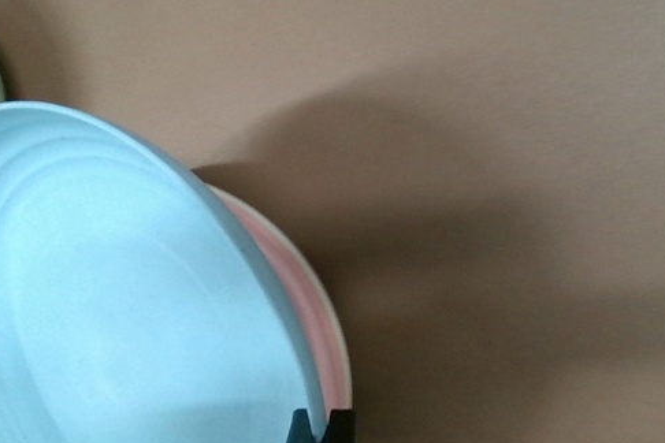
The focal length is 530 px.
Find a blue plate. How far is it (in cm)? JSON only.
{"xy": [99, 350], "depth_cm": 21.2}
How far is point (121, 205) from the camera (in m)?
0.19
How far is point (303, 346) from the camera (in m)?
0.15
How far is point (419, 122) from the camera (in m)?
0.24
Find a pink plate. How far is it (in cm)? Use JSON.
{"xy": [296, 276], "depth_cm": 22.6}
